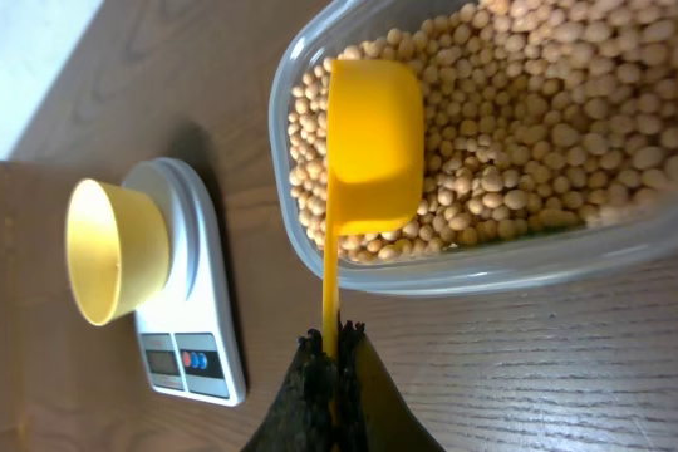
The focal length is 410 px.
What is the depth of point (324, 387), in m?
0.076
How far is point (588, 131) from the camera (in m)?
0.135
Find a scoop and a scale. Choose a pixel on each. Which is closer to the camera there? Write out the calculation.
Scoop: pixel (360, 201), depth ≈ 12.5 cm
Scale: pixel (185, 330), depth ≈ 35.4 cm
Comparison: 12.5 < 35.4
Closer to the camera: scoop
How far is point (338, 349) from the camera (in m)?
0.089
